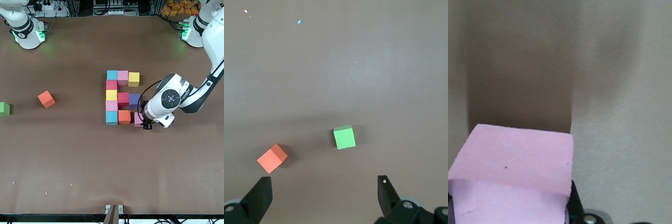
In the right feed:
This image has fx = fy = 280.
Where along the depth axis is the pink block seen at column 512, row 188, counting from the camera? 5.0 inches
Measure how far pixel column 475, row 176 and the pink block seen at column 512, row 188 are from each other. 0.7 inches
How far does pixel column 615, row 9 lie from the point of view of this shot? 6.5 inches
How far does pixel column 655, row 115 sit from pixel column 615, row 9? 2.8 inches
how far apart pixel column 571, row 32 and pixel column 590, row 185 4.3 inches
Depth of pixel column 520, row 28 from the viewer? 6.7 inches
